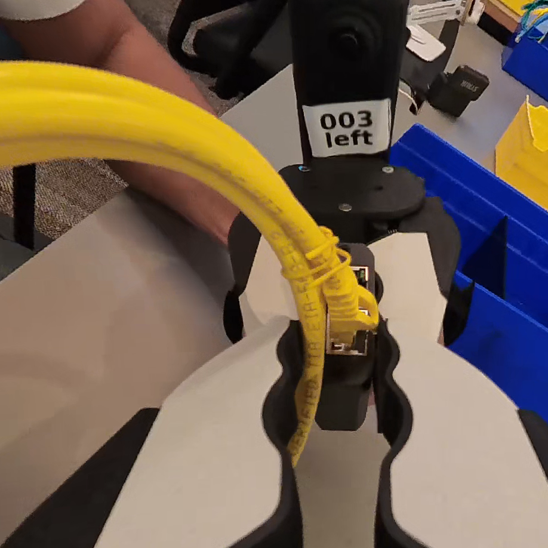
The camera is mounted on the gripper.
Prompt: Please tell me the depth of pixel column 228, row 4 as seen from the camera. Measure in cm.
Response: About 126.5 centimeters.

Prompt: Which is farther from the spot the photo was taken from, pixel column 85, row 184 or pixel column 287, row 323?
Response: Pixel column 85, row 184.

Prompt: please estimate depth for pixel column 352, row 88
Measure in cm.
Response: About 21.8 centimeters.

